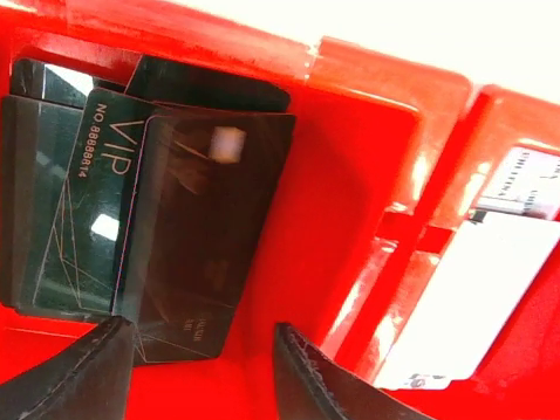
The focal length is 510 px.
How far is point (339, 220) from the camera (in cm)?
13.7
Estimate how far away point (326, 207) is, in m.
0.147
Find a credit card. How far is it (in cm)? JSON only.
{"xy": [211, 156], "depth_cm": 17.0}
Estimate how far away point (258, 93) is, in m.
0.172
